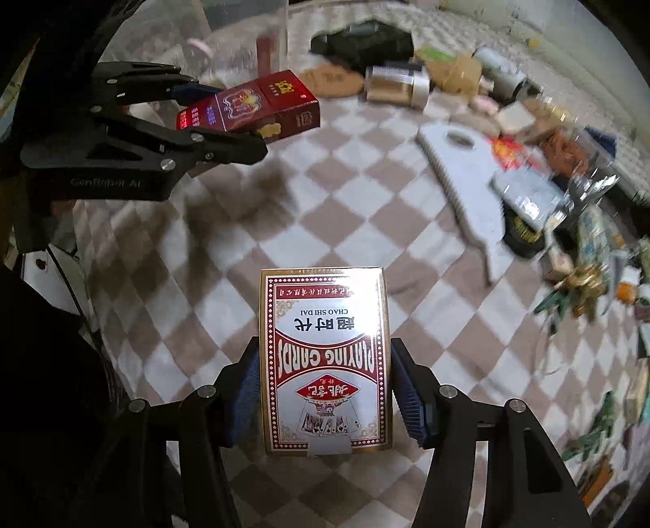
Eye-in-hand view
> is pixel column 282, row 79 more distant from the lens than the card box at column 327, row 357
Yes
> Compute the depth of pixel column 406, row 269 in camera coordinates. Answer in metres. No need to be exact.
About 0.20 m
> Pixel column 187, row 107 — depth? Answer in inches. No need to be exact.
About 6 in
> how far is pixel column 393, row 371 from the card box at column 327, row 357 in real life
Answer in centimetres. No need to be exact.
About 3 cm
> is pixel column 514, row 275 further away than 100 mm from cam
Yes
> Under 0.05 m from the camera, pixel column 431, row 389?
No
